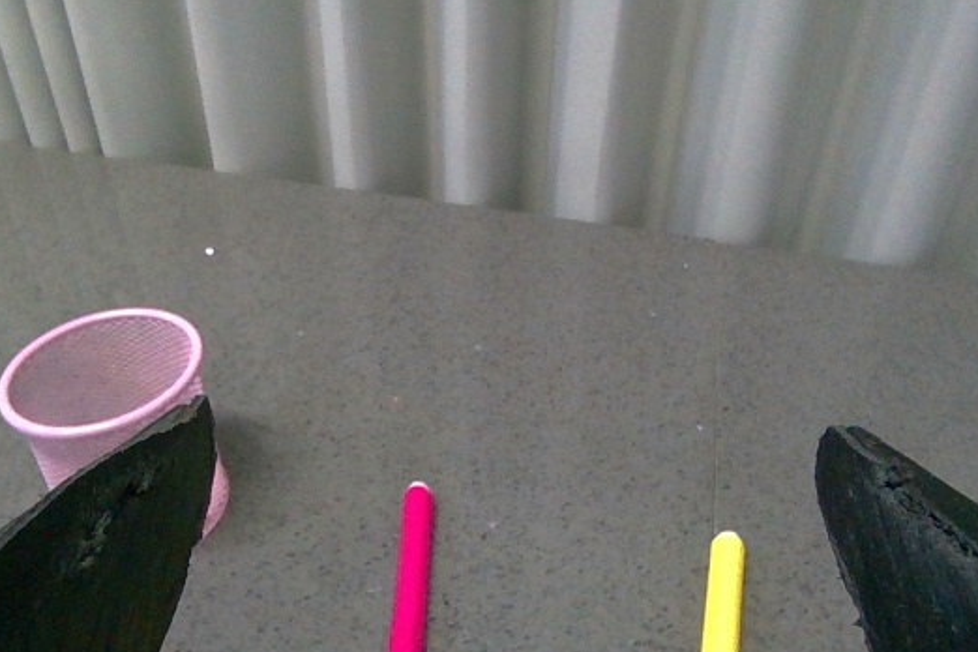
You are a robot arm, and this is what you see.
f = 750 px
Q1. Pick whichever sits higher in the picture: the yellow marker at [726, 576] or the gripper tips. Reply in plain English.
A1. The gripper tips are higher in the picture.

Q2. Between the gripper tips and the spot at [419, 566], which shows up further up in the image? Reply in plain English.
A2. The gripper tips are further up in the image.

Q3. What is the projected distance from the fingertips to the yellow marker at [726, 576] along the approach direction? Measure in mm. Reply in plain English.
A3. Approx. 154 millimeters.

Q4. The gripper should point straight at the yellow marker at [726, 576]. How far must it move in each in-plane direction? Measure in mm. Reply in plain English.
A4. The move is 118 millimeters to the right and 228 millimeters down.

